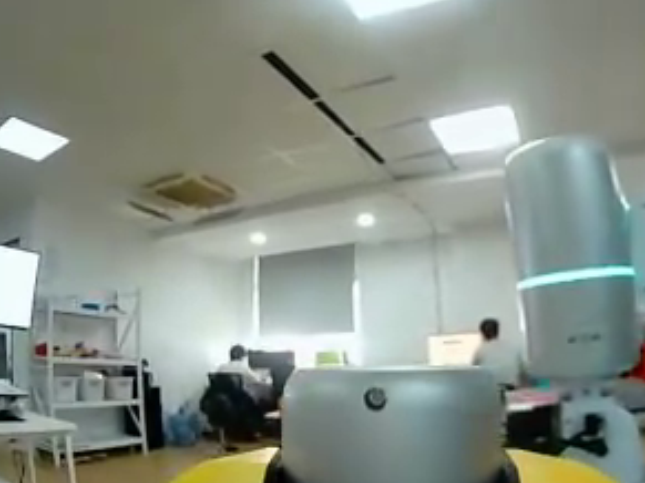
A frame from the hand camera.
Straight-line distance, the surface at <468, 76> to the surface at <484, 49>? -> About 0.28 meters apart.
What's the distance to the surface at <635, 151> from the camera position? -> 3.37 meters.
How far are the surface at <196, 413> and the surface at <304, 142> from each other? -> Just about 3.58 meters.
